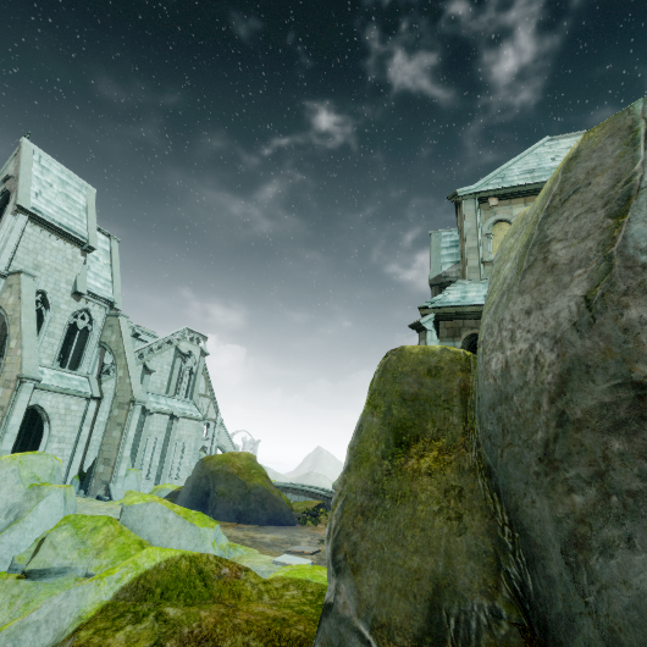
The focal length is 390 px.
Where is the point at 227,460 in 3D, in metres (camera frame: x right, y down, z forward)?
(-5.67, 7.97, 23.09)

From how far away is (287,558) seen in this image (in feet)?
43.0

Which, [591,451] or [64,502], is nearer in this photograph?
[591,451]

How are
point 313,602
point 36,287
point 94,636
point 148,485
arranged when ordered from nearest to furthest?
point 94,636, point 313,602, point 36,287, point 148,485

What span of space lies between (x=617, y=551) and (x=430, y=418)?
46.7 inches

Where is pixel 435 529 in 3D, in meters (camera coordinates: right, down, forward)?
(0.52, 0.95, 1.90)

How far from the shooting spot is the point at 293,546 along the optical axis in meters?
16.5

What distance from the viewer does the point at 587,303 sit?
5.23 feet

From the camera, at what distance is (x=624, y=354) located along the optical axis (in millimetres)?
1442

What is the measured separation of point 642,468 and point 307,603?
3.83 meters

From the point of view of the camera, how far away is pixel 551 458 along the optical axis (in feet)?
5.39

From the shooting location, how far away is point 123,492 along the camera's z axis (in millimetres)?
23078

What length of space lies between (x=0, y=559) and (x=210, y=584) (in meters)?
13.2

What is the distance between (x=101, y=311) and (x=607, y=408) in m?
31.2

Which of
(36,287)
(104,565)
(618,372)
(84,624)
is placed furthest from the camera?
(36,287)

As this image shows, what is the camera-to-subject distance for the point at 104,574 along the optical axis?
404 cm

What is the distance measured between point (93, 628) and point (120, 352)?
2564 cm

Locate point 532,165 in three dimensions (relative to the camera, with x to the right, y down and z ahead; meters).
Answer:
(9.54, -7.29, 17.96)

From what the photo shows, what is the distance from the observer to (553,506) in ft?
5.31

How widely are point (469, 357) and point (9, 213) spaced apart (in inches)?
1105

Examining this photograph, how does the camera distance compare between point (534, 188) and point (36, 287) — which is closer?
point (534, 188)

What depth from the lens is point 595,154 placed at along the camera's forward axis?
1861 mm
